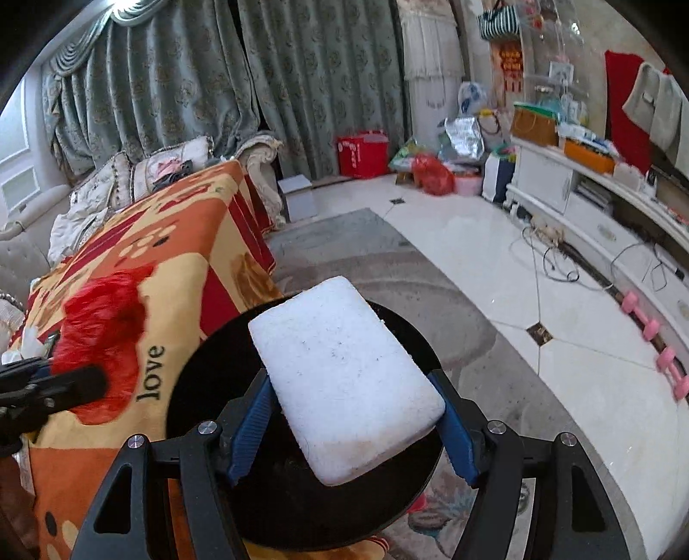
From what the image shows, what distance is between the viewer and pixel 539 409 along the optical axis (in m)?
0.539

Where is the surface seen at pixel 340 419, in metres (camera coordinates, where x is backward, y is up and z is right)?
(-0.091, -0.041, -0.002)

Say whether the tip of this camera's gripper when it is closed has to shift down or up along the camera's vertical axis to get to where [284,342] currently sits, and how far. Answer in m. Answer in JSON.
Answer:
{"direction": "up", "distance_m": 0.021}

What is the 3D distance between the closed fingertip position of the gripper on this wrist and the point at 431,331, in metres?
0.712

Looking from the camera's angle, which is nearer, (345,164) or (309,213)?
(309,213)

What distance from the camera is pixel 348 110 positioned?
5.717ft

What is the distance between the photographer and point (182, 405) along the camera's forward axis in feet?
0.545

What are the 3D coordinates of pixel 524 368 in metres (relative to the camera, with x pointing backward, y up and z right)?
(-0.637, -0.182, 0.522)

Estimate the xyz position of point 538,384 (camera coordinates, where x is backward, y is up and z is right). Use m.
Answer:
(-0.592, -0.222, 0.551)

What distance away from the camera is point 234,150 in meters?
1.422

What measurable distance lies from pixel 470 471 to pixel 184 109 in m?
2.145

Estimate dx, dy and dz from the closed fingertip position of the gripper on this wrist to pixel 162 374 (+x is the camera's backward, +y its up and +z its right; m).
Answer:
(-0.046, -0.020, -0.151)

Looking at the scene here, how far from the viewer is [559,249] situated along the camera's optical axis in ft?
3.299

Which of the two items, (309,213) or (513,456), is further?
(309,213)

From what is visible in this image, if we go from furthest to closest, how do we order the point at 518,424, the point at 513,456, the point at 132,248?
the point at 518,424, the point at 132,248, the point at 513,456

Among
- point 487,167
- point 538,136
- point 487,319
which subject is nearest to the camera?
point 487,319

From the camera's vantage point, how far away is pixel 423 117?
1.645m

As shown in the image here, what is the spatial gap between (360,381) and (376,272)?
3.115ft

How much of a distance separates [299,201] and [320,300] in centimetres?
143.3

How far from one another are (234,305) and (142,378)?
219 mm

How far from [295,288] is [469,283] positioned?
0.665 meters

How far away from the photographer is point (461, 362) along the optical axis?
2.283ft

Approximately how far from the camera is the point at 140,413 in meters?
0.146

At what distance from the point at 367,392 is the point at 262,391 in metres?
0.041

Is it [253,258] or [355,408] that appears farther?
[253,258]

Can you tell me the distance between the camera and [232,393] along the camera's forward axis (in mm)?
207

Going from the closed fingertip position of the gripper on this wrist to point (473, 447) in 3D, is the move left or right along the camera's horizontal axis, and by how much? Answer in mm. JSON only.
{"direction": "right", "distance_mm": 37}
